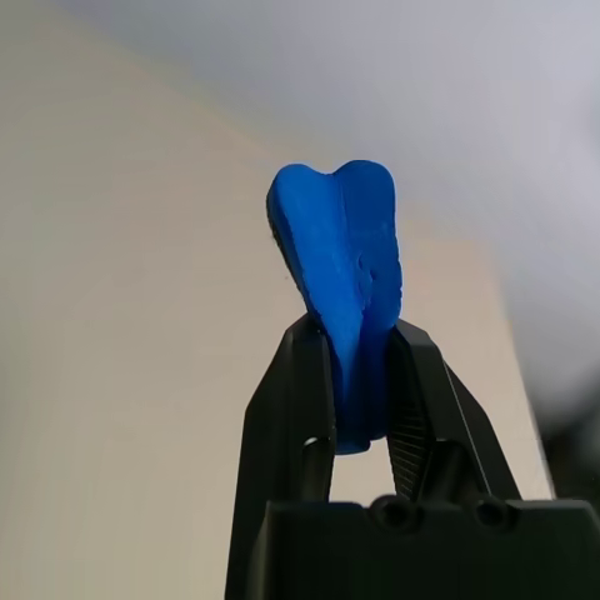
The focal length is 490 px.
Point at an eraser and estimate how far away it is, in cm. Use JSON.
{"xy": [343, 268], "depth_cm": 12.3}
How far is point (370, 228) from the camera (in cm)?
12.7
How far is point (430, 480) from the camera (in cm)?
9.0
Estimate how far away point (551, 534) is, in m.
0.063
